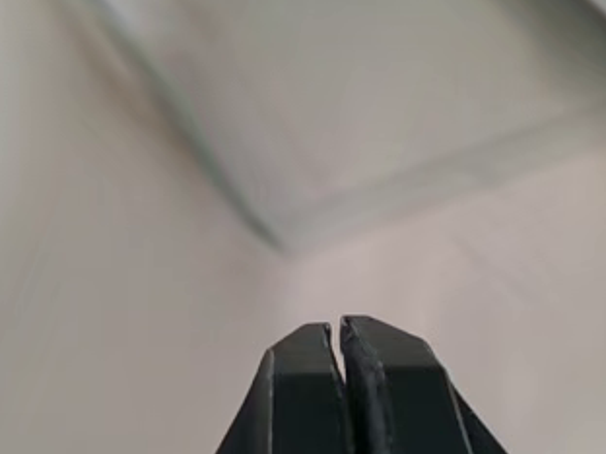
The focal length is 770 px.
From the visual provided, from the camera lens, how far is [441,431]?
0.067m

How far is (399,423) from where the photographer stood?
0.067 m

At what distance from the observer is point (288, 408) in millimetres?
70

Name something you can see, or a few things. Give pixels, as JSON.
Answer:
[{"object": "door", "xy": [335, 68]}]

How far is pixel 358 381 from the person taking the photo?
7.5 centimetres

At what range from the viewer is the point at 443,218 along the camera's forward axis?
19.3cm

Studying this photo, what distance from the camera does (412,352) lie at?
0.256 ft
